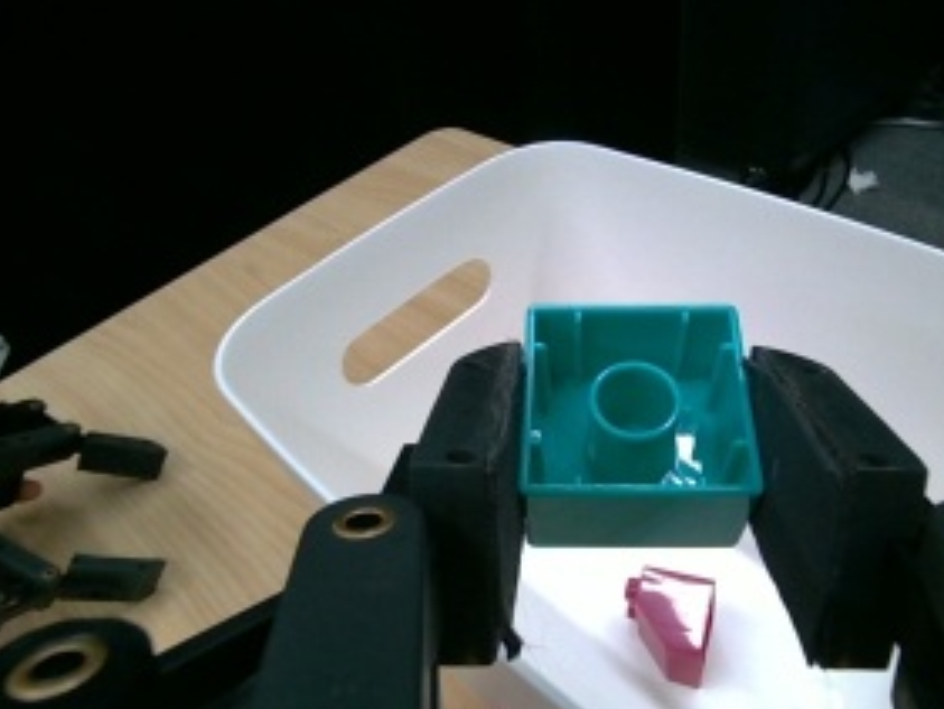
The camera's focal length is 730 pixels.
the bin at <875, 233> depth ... 0.24 metres
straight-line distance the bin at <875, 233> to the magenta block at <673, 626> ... 0.16 metres
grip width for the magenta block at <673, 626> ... 0.03 metres
